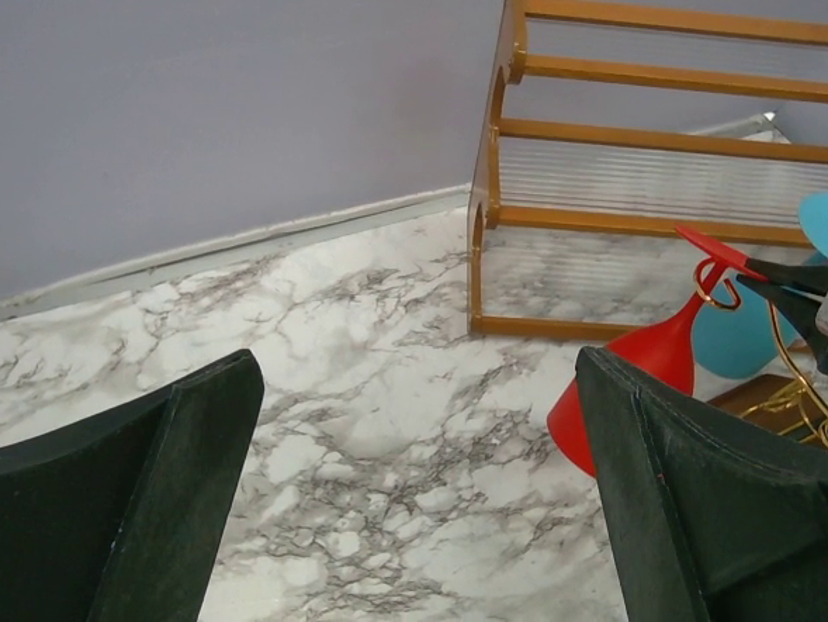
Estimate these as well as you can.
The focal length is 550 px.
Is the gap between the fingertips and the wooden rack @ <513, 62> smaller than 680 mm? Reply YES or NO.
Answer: YES
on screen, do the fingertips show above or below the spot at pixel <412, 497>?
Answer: above
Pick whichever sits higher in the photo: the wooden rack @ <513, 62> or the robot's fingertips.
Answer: the wooden rack @ <513, 62>
